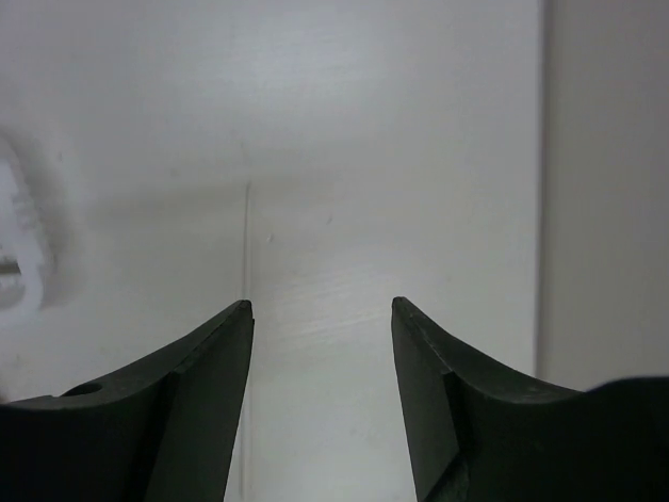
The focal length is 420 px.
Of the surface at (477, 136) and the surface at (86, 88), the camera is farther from the surface at (477, 136).
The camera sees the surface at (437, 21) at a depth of 239mm.
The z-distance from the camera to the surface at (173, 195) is 245mm.
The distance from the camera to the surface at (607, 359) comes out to 279mm.
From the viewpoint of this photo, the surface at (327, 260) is 269mm away.
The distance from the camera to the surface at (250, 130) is 241mm.
